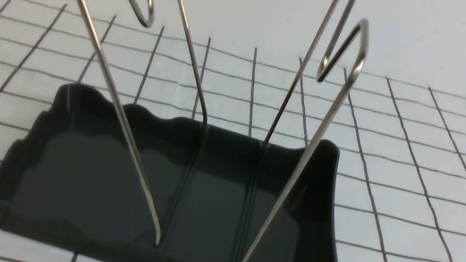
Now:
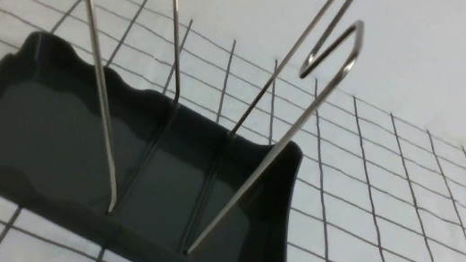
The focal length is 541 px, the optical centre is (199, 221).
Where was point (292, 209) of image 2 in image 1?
[340, 207]
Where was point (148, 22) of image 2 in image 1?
[167, 50]
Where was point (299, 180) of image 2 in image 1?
[341, 175]
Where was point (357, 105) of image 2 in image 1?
[391, 86]
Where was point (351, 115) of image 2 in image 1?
[387, 98]
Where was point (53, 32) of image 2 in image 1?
[80, 80]
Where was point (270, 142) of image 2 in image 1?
[306, 143]
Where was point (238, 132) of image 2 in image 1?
[271, 140]
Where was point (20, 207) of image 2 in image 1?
[75, 254]
